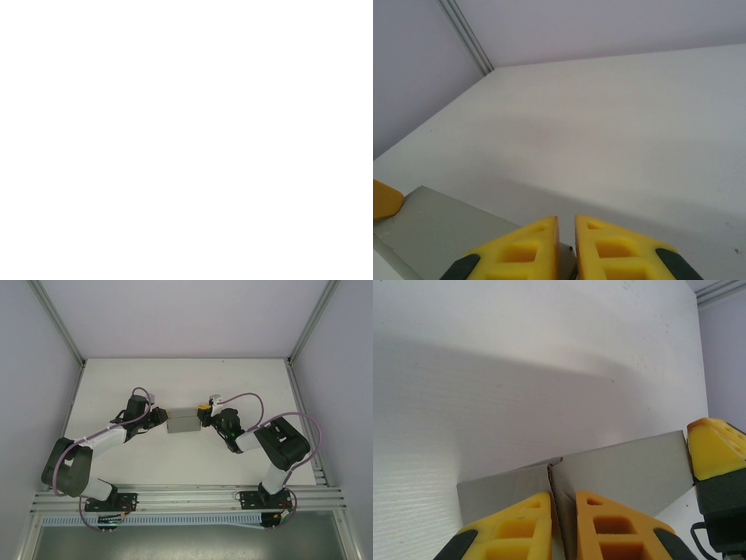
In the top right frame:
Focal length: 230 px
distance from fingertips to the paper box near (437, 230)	3.2 in
